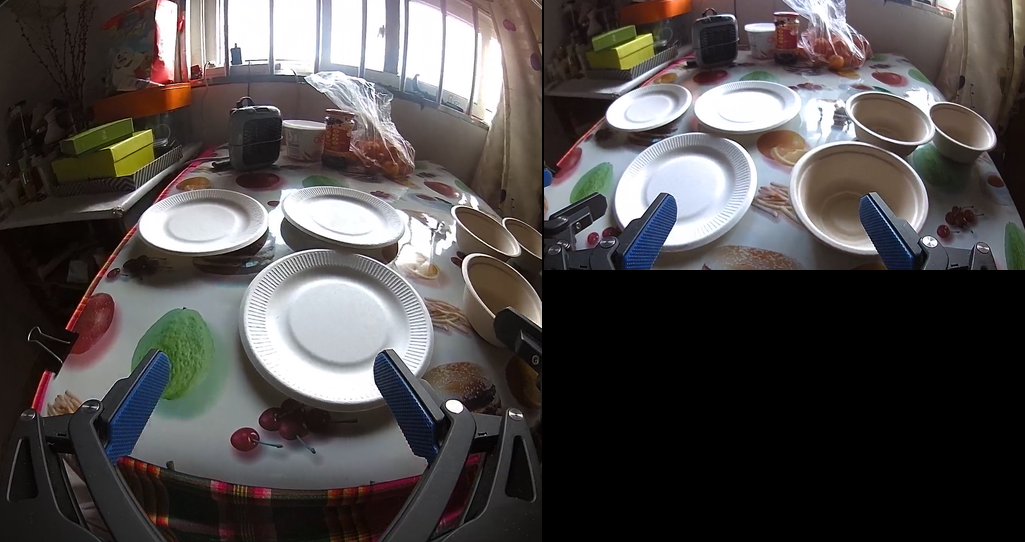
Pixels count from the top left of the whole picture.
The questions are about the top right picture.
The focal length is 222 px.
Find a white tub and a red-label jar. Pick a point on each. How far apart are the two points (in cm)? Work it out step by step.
White tub: at (763, 39), depth: about 56.1 cm
Red-label jar: at (785, 36), depth: about 51.0 cm
Gap across the image: about 5.5 cm
Depth gap = 56.1 - 51.0 = 5.1 cm
Distance = sqrt(gap across the image^2 + depth gap^2) = sqrt(5.5^2 + 5.1^2) = 7.5 cm
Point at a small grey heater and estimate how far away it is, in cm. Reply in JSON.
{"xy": [715, 39], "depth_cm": 50.5}
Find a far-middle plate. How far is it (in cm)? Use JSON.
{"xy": [748, 106], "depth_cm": 36.9}
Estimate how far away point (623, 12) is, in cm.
65.4
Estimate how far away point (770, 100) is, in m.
0.384
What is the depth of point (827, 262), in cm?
16.4
